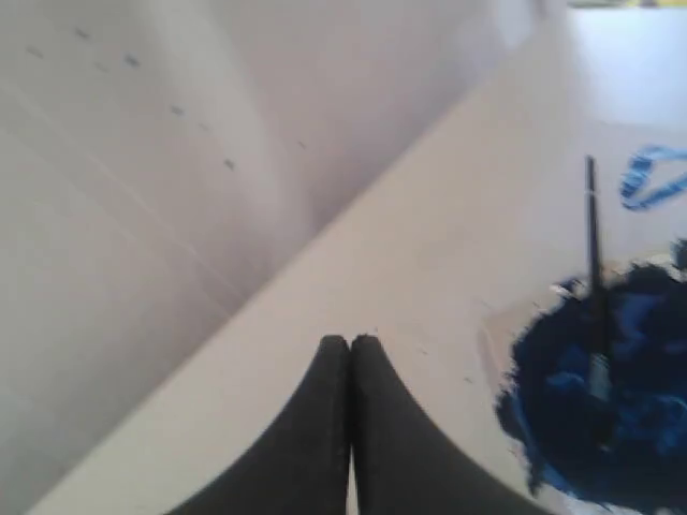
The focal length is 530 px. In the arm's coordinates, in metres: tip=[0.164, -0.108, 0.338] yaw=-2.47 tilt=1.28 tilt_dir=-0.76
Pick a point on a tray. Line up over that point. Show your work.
Tray: pixel (488, 343)
Spot straight below the gripper: below the image
Error right in the image ≈ -0.004 m
Error up in the image ≈ 0.269 m
Image right, in the arm's axes = (cos(yaw), sin(yaw)) = (cos(-2.47), sin(-2.47)) = (-0.783, -0.622)
Image up, in the arm's axes = (-sin(yaw), cos(yaw)) = (0.622, -0.783)
Move = error right × image right + error up × image up = -0.004 × (-0.783, -0.622) + 0.269 × (0.622, -0.783) = (0.170, -0.208) m
Target = tip + move = (0.164, -0.108) + (0.170, -0.208) = (0.334, -0.316) m
Length of the move = √(0.170² + (-0.208)²) = 0.269 m
Lined up before the move (within 0.02 m)? 0.269 ≥ 0.02, so no
